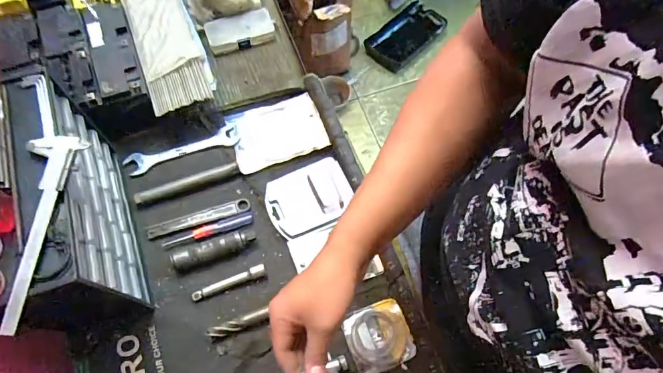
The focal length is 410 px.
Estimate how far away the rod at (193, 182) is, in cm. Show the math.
Opposite edges: (134, 202), (239, 168)
Real span across the view ~ 18.6 cm
Span in pixels = sqrt((239 - 134)**2 + (202 - 168)**2) = 110 px
Distance from the camera = focal length * real span / span in pixels = 410 * 18.6 / 110 = 69.3 cm
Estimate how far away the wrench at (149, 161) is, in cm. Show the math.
Opposite edges: (125, 168), (237, 132)
Real span across the view ~ 20.8 cm
Span in pixels = sqrt((237 - 125)**2 + (168 - 132)**2) = 118 px
Distance from the camera = focal length * real span / span in pixels = 410 * 20.8 / 118 = 72.3 cm
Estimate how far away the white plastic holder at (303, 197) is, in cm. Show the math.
Opposite edges: (268, 216), (348, 181)
Real span across the view ~ 14.5 cm
Span in pixels = sqrt((348 - 268)**2 + (216 - 181)**2) = 87 px
Distance from the camera = focal length * real span / span in pixels = 410 * 14.5 / 87 = 68.3 cm
